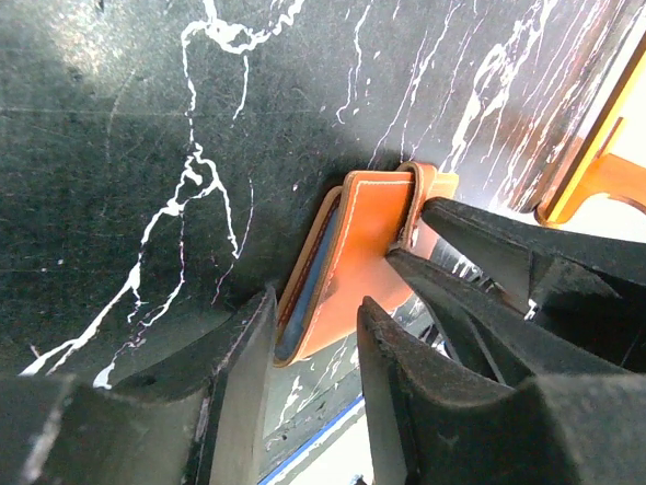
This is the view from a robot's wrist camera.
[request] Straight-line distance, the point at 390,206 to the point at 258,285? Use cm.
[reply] Roughly 5.9 centimetres.
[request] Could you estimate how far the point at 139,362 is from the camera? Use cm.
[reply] Roughly 11.7 centimetres.
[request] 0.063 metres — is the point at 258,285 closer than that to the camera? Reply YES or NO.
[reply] NO.
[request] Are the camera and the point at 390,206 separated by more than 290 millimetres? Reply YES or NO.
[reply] NO.
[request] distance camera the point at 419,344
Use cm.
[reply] Roughly 9.7 centimetres.
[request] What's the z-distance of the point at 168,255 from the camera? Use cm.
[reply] Roughly 10.3 centimetres.
